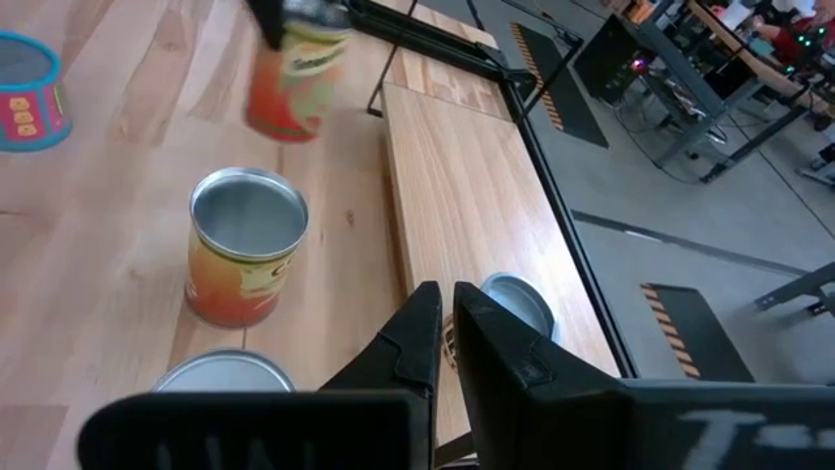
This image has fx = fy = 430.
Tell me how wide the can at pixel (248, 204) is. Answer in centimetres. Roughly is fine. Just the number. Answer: 6
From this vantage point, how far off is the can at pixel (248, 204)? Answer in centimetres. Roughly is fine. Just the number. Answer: 26
